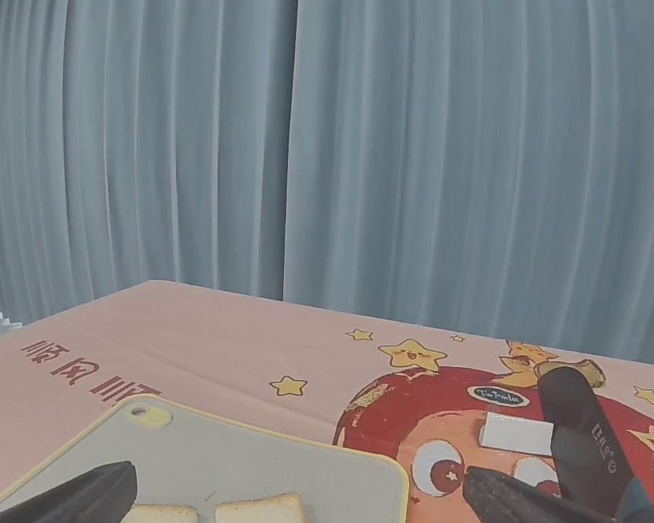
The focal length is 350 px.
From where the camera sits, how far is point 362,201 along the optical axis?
3.206ft

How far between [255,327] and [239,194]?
2.383ft

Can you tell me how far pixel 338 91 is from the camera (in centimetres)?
96.7

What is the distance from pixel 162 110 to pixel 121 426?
4.195 feet

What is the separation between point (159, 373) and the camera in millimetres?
333

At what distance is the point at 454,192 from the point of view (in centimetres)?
90.2

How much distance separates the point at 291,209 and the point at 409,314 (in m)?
0.462

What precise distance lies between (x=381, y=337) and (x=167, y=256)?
1.115 metres

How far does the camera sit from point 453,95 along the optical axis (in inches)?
33.40

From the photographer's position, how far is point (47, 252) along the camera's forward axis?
1.553 metres

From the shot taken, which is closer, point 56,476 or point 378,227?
point 56,476

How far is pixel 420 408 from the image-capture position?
1.003 feet

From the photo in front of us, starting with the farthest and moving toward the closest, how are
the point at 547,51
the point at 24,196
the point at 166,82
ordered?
the point at 24,196 → the point at 166,82 → the point at 547,51

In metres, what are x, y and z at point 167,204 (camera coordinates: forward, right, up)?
(1.278, -0.615, 0.231)

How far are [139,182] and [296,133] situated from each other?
695 millimetres

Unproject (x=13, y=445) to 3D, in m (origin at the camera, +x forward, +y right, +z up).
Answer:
(0.195, -0.255, -0.144)

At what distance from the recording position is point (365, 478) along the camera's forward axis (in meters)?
0.216

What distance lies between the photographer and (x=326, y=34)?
3.032 ft

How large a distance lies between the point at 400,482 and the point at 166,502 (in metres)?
0.159

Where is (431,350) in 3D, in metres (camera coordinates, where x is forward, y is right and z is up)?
(0.428, 0.134, -0.111)

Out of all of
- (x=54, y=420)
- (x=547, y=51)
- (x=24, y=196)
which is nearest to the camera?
(x=54, y=420)

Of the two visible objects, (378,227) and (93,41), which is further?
(93,41)

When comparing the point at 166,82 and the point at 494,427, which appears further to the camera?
the point at 166,82
